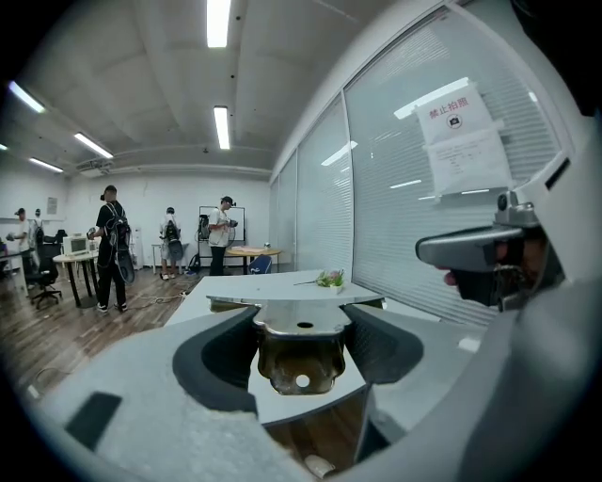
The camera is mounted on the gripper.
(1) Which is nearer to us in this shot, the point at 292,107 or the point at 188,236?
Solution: The point at 292,107.
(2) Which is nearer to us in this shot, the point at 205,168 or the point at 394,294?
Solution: The point at 394,294.
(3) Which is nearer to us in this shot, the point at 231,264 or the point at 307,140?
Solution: The point at 307,140.
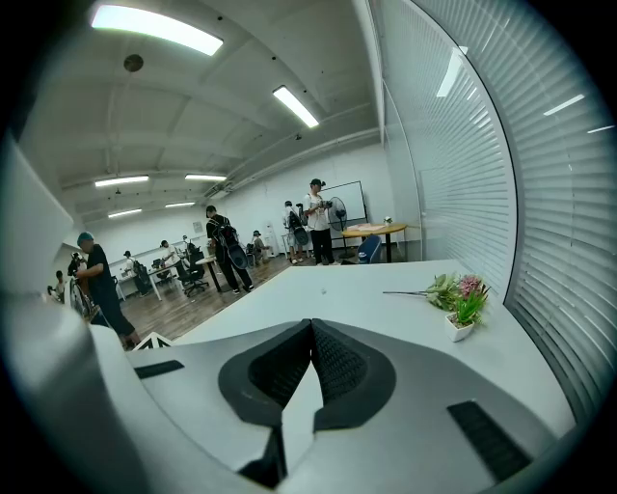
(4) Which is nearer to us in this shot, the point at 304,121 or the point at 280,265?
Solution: The point at 304,121.
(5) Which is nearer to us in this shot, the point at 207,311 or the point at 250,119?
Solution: The point at 207,311.
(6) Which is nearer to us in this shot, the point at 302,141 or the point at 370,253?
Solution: The point at 370,253.
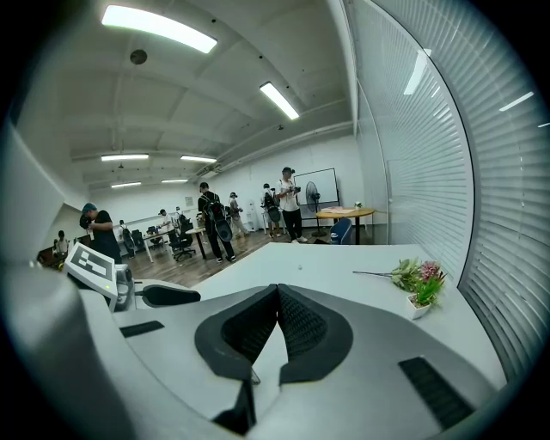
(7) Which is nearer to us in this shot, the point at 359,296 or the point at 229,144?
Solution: The point at 359,296.
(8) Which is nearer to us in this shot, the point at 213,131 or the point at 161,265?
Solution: The point at 161,265.
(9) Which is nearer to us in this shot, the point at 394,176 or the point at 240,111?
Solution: The point at 394,176.
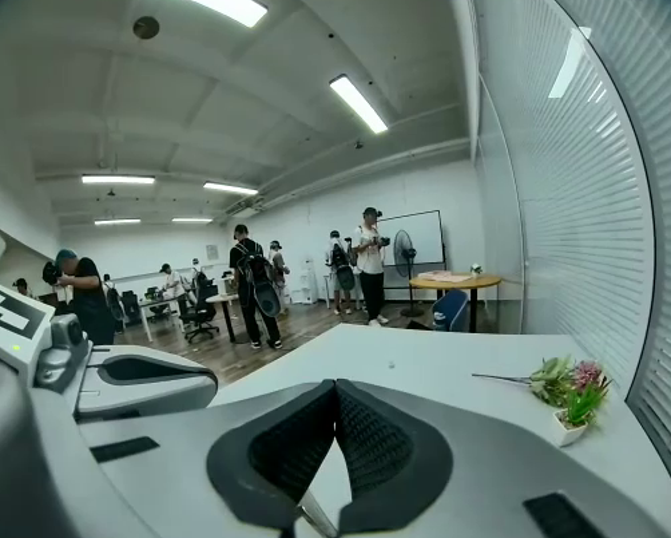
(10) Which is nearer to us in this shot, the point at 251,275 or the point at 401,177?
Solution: The point at 251,275.
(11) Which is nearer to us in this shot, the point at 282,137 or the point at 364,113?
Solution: The point at 364,113.
